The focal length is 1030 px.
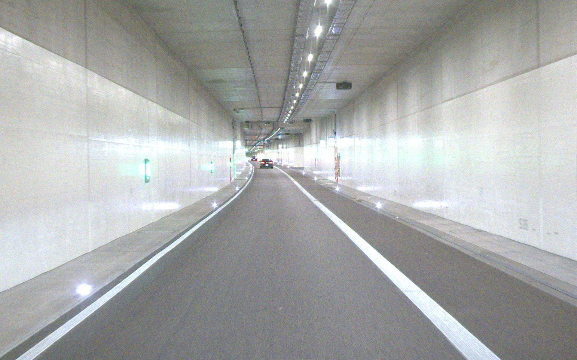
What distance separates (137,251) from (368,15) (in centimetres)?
967

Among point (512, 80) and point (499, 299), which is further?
point (512, 80)

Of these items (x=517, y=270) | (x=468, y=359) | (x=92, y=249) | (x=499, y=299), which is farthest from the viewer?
(x=92, y=249)

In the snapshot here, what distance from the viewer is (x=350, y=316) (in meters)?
10.5

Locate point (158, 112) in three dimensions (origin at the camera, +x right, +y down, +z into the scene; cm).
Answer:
(-316, -158, 2548)

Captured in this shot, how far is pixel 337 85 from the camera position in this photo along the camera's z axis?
46.4 metres

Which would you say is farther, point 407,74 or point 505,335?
point 407,74

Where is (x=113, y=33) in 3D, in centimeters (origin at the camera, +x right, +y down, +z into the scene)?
(-315, -258, 1873)

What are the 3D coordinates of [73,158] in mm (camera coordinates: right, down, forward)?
(-3158, -267, 15248)

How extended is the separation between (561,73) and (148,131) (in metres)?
10.3

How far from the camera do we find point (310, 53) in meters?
31.0

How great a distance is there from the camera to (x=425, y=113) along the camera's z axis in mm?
31801

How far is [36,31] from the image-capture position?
13.2 m

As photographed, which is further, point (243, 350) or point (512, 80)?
point (512, 80)

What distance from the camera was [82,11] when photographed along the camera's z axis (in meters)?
16.0

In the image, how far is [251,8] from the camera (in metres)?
22.8

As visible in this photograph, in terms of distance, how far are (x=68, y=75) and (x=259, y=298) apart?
5020 mm

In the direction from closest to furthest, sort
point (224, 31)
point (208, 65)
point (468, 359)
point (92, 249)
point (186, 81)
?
1. point (468, 359)
2. point (92, 249)
3. point (224, 31)
4. point (186, 81)
5. point (208, 65)

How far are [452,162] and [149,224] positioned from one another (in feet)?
27.7

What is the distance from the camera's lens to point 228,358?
27.0 ft

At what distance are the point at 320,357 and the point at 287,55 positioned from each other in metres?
25.3

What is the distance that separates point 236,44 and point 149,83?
20.4 ft

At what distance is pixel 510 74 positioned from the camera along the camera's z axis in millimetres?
19953
